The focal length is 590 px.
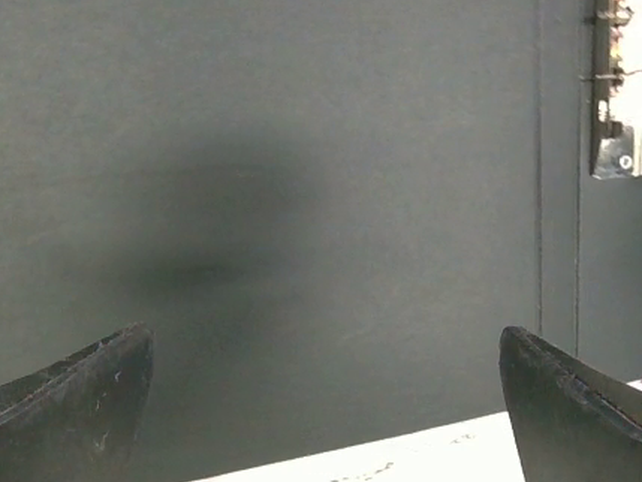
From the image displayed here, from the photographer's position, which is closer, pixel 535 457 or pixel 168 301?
pixel 535 457

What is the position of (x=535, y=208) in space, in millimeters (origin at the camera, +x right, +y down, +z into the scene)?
(93, -14, 250)

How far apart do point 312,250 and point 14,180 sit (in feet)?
0.355

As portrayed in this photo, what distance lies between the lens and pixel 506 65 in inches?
9.23

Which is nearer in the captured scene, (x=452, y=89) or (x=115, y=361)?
(x=115, y=361)

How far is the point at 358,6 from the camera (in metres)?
0.220

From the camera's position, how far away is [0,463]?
0.281 ft

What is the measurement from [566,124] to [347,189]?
0.099 metres

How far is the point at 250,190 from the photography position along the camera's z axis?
22.4cm

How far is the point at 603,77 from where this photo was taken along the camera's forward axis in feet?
0.803

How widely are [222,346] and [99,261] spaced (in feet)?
0.184

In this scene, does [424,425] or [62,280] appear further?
[424,425]

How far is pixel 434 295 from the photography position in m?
0.249

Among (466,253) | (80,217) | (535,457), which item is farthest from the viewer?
(466,253)

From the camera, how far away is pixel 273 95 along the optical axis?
22.0 cm

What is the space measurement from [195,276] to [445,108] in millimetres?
118

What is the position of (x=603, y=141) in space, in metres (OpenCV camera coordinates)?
(0.124, -0.044, 0.251)

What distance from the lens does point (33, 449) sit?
3.71 inches

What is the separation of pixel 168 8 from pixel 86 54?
0.032 m

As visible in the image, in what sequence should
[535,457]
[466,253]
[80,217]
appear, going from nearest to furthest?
[535,457] < [80,217] < [466,253]

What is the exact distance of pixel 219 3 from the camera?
210 millimetres

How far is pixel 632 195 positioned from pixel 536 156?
5.5 cm

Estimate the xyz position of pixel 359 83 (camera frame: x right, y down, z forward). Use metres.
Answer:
(0.015, -0.060, 0.226)
